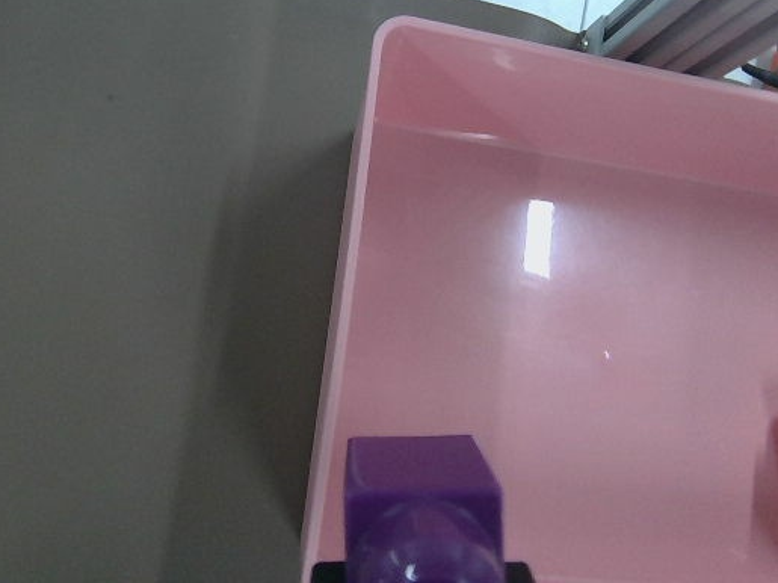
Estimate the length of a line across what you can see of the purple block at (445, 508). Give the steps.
Real size ≈ 3.4 cm
Edges: (345, 508), (500, 508)
Apparent size = 500 - 345 = 155 px
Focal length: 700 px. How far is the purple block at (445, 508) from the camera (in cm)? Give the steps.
Depth = focal length · real size / apparent size = 700 · 3.4 / 155 = 15.4 cm
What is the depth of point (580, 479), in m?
0.369
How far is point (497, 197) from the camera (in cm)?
39.0
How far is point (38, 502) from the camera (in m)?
0.324
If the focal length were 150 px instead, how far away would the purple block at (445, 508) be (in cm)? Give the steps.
Depth = focal length · real size / apparent size = 150 · 3.4 / 155 = 3.3 cm
